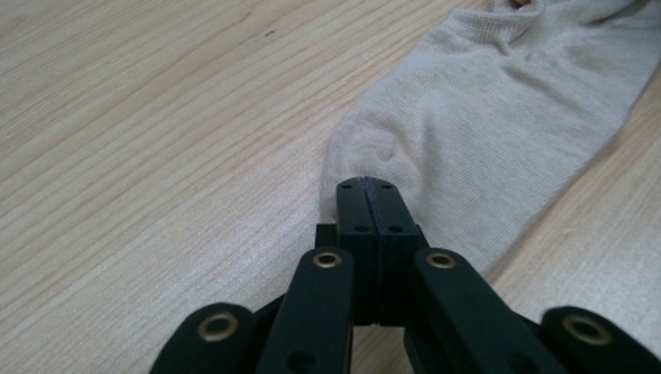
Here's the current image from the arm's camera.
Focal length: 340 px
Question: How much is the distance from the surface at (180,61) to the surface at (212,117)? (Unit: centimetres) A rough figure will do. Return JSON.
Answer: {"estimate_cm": 4}

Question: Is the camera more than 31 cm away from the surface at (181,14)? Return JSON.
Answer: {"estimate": false}

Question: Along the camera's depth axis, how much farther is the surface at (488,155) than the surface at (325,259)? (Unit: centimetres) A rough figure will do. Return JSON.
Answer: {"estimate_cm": 3}

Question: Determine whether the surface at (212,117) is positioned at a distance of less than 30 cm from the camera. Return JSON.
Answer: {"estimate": true}

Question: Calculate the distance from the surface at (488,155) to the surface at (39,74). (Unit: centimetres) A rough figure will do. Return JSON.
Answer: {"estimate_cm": 21}

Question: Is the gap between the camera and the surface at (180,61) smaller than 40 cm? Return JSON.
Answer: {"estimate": true}

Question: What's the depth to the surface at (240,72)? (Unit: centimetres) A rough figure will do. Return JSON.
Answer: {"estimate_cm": 16}

